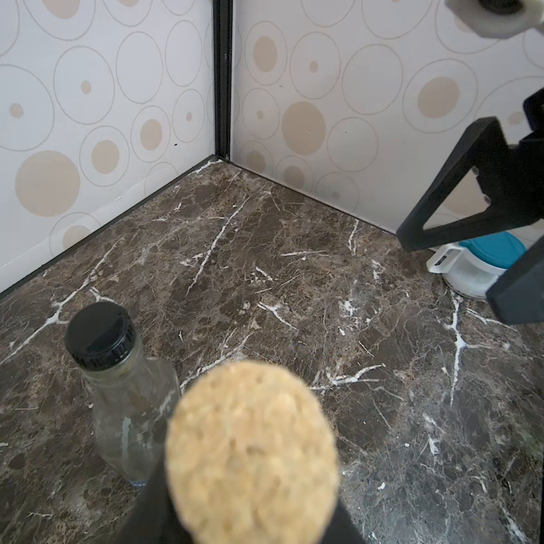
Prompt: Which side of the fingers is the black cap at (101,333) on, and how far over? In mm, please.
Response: left: 60 mm

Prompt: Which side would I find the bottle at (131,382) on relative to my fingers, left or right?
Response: left

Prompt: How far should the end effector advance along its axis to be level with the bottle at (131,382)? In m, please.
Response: 0.053 m

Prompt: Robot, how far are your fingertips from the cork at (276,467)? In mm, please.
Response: 35 mm

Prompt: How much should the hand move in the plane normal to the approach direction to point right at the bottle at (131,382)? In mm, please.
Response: left: 53 mm and down: 30 mm

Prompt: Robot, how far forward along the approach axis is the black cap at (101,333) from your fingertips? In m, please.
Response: 0.047 m

